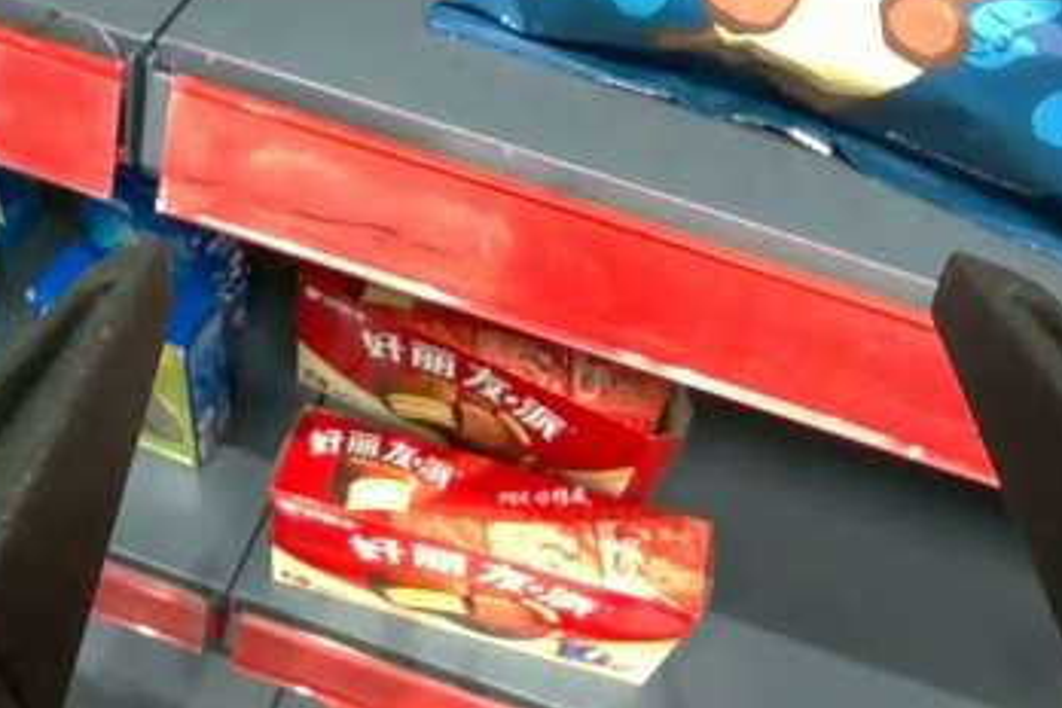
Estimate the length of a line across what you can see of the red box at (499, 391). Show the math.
Actual size ≈ 24.8 cm
Edges: (299, 323), (677, 453)
Apparent size = √((677 - 299)² + (453 - 323)²) = 400 px
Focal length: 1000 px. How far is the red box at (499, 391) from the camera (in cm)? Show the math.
Distance from the camera = focal length × actual size / apparent size = 1000 × 24.8 / 400 = 62.0 cm
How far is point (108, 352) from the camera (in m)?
0.101
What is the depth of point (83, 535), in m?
0.095
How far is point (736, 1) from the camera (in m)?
0.254
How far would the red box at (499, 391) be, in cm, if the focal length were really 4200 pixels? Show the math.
Distance from the camera = focal length × actual size / apparent size = 4200 × 24.8 / 400 = 260.4 cm
